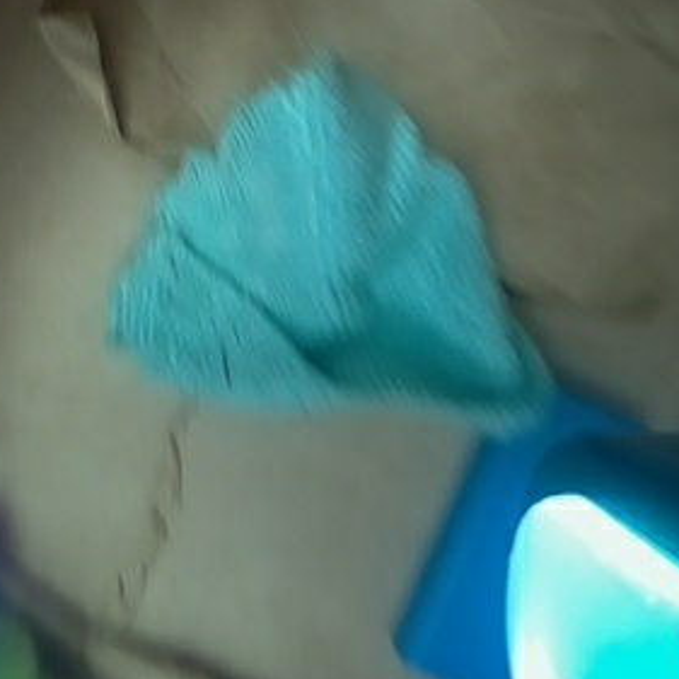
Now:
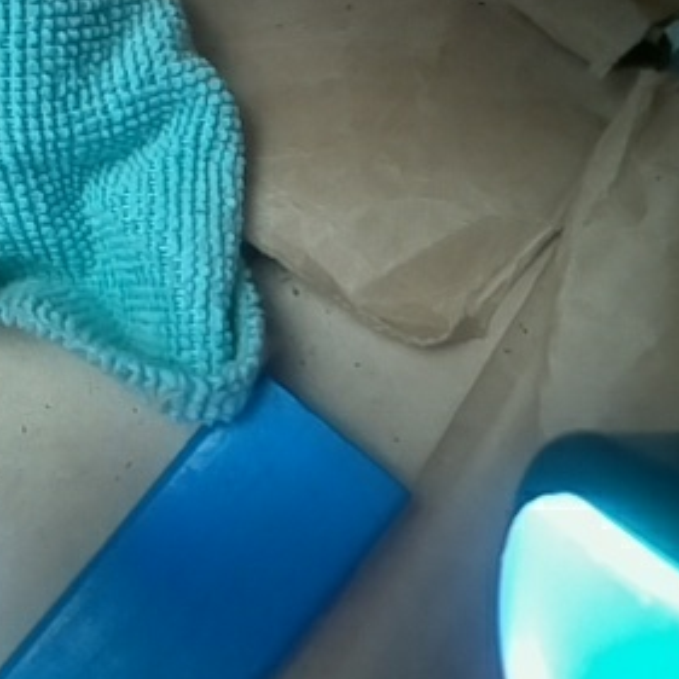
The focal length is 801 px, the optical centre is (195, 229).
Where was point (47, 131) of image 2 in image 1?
[353, 252]
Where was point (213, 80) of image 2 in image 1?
[456, 174]
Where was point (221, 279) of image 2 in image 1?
[506, 328]
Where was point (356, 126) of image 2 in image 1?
[549, 168]
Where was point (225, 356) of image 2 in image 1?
[523, 383]
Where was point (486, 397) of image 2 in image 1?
out of view
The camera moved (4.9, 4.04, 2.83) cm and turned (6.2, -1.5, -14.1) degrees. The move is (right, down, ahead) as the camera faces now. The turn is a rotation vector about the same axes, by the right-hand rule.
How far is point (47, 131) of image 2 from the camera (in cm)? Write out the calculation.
In image 1: (353, 252)
Lens distortion: small
Corrected for the turn = (353, 252) rotated by (-6.2, 1.5, 14.1) degrees = (355, 380)
Parallax in x = 355 - 47 = 308 px
Pixels from centre = 355 - 195 = 160 px
Depth = (focal length × move right - pixels from centre × move ahead) / parallax = (801 × 4.9 - 160 × 2.83) / 308 = (3924.9 - 452.8) / 308 = 3472.1 / 308 = 11.3 cm
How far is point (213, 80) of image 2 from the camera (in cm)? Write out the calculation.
In image 1: (456, 174)
Lens distortion: small
Corrected for the turn = (456, 174) rotated by (-6.2, 1.5, 14.1) degrees = (475, 328)
Parallax in x = 475 - 213 = 262 px
Pixels from centre = 475 - 195 = 280 px
Depth = (focal length × move right - pixels from centre × move ahead) / parallax = (801 × 4.9 - 280 × 2.83) / 262 = (3924.9 - 792.4) / 262 = 3132.5 / 262 = 12.0 cm
